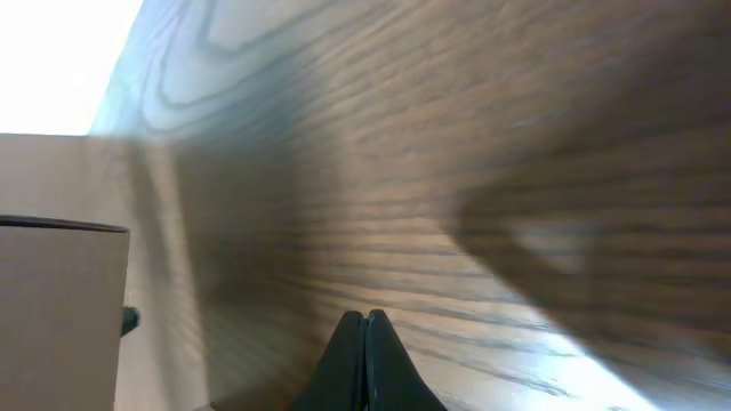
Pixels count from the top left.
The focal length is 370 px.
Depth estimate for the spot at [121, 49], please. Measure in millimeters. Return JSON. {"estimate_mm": 429}
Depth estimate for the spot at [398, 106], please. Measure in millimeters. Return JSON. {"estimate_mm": 127}
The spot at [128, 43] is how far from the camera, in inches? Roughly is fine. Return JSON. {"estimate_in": 16}
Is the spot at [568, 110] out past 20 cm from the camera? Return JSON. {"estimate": false}
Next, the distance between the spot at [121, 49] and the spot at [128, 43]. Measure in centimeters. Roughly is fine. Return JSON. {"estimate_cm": 4}
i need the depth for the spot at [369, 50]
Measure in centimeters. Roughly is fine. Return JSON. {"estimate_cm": 13}
